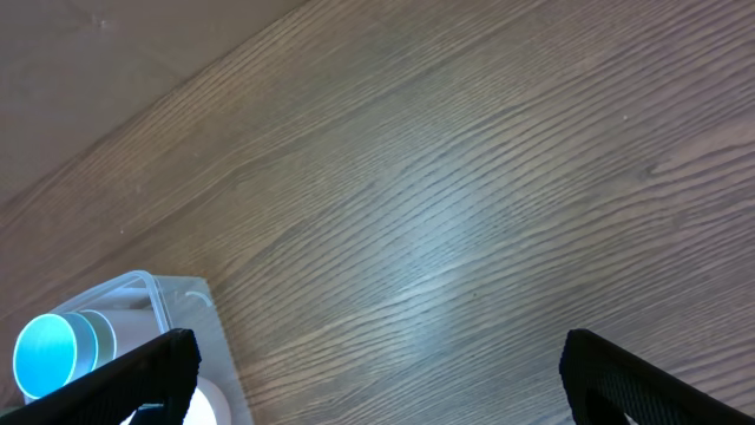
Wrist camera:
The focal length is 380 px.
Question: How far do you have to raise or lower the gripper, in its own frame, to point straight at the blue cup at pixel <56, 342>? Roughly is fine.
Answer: 20 centimetres down

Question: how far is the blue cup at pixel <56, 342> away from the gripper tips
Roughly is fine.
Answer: 42 centimetres

